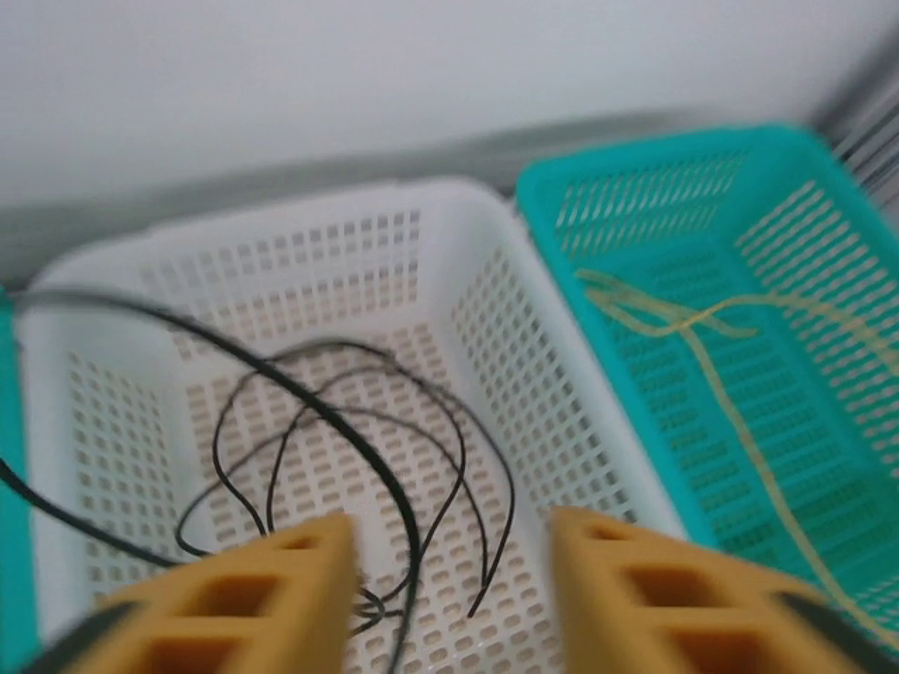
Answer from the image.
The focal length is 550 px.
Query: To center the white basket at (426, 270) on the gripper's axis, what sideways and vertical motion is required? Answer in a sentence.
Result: It's 0.6 inches left and 2.2 inches down in the gripper's frame.
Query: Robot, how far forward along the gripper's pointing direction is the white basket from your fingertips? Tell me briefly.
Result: Something like 11.5 inches.
